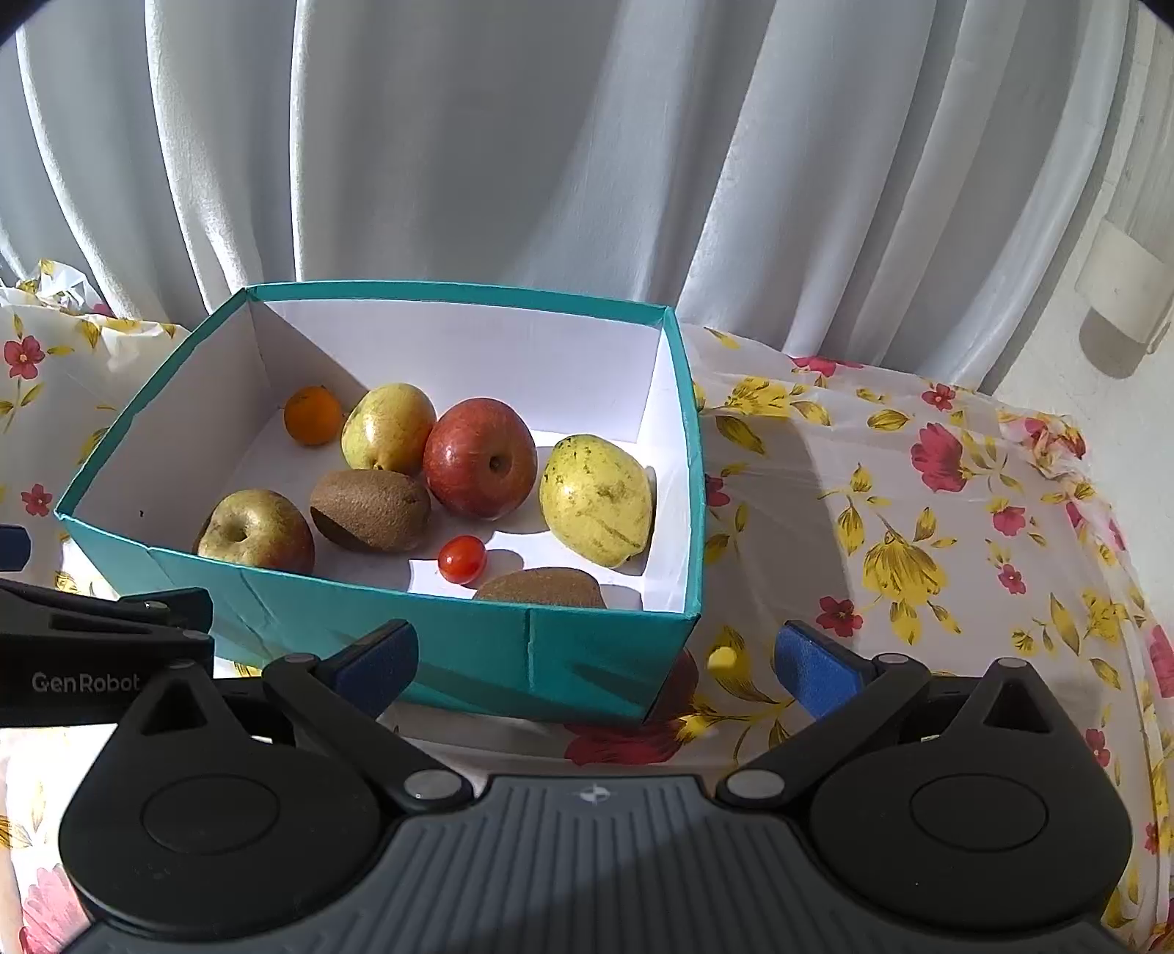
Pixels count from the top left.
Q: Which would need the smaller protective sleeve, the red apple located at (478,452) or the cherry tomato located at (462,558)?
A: the cherry tomato
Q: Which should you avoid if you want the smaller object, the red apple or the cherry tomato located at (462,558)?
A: the red apple
